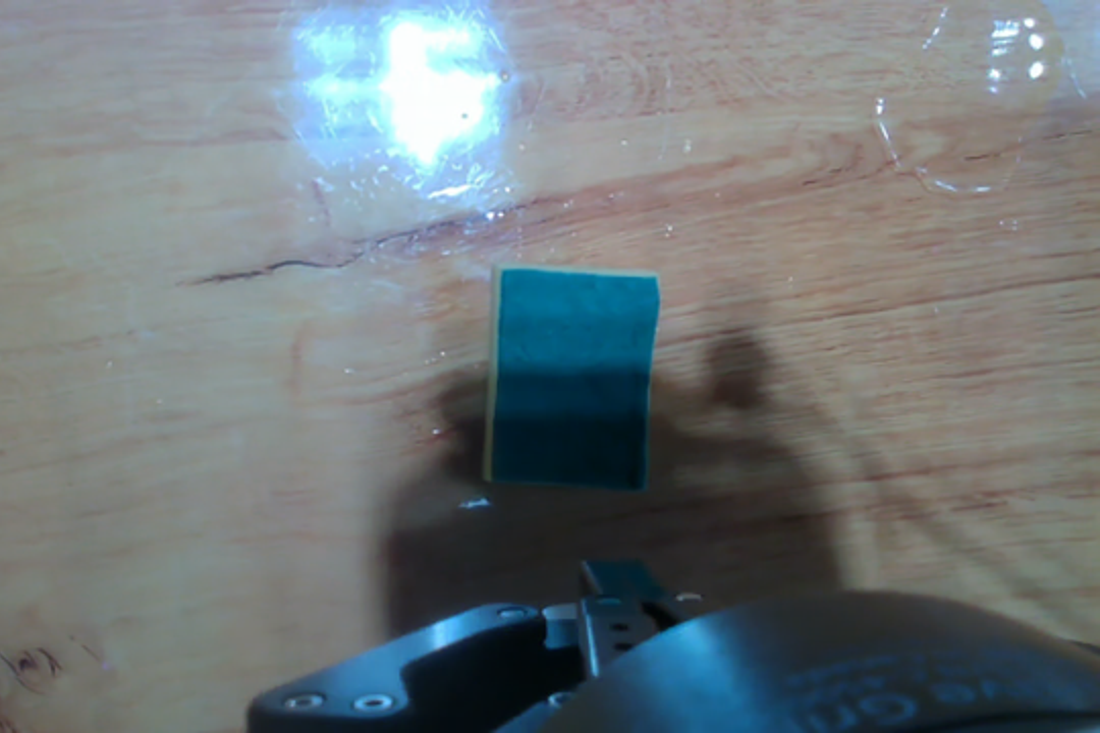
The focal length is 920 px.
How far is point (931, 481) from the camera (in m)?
0.436
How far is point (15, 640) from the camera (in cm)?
43.6
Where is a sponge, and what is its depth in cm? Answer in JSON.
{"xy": [573, 314], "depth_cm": 41.4}
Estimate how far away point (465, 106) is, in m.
0.402
